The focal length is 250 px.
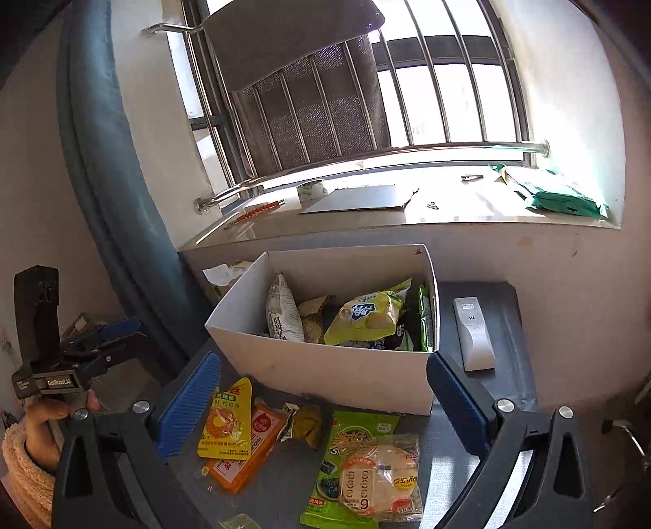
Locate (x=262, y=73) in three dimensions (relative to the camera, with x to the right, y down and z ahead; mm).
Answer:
(-209, -747, 654)

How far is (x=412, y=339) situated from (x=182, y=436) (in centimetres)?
25.9

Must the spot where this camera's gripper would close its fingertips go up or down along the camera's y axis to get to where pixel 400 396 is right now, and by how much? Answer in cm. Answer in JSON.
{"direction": "down", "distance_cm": 8.3}

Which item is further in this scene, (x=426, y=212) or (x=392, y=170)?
(x=392, y=170)

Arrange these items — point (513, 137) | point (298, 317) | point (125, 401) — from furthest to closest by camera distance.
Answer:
point (125, 401)
point (513, 137)
point (298, 317)

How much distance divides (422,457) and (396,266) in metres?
0.270

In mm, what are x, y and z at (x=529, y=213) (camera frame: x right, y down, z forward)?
(395, -129, 338)

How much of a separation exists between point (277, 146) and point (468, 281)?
82.2 centimetres

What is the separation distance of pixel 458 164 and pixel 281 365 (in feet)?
2.944

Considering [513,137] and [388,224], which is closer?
[388,224]

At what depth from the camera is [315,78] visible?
2.127 feet

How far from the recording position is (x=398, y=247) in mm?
356

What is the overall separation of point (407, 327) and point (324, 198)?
1.688 ft

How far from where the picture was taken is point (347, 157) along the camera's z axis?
2.606 feet

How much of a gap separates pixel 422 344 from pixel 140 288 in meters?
0.760

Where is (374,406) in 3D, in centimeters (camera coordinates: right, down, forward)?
(6.4, 14.7, 26.4)

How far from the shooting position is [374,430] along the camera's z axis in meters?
0.237

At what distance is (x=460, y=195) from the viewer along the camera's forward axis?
19.10 inches

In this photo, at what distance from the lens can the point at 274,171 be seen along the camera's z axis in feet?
3.075

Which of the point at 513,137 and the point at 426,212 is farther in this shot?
the point at 513,137

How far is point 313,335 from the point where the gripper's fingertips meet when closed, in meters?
0.275

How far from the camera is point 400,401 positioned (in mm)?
241

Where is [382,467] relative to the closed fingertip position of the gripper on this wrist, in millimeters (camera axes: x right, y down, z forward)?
(58, 139, 54)

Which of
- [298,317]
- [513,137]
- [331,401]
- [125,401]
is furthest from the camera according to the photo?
[125,401]

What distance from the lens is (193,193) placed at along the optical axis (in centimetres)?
80.8

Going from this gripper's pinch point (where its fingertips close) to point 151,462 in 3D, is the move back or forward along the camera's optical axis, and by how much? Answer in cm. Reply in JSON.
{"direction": "back", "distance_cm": 8.8}

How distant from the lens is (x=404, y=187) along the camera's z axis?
2.001ft
